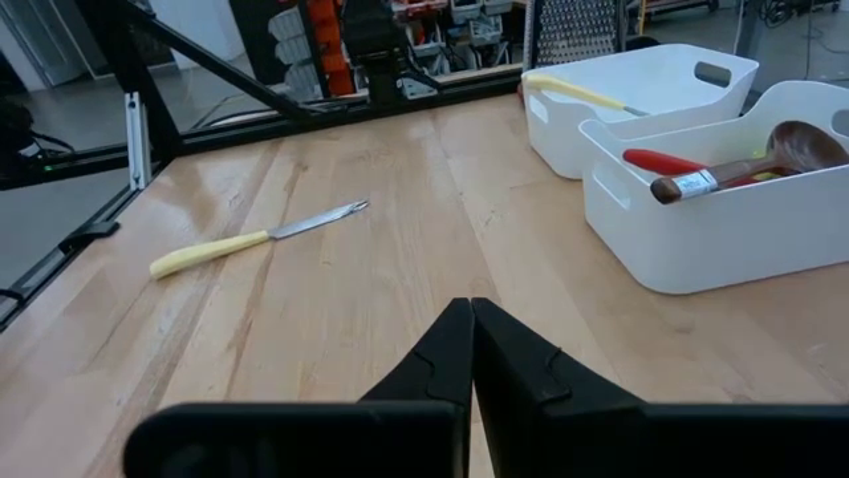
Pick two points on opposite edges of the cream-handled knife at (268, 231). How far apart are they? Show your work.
Real size: about 21.6 cm
Edges: (151, 269), (367, 200)
Size in pixels = sqrt((367 - 151)^2 + (269 - 200)^2) = 227 px
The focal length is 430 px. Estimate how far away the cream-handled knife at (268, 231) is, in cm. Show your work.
Depth = focal length * real size / size in pixels = 430 * 21.6 / 227 = 40.9 cm
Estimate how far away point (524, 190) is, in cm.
43.3
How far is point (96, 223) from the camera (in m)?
0.511
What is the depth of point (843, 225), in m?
0.259
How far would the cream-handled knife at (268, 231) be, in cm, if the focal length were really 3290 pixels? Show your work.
Depth = focal length * real size / size in pixels = 3290 * 21.6 / 227 = 313.1 cm
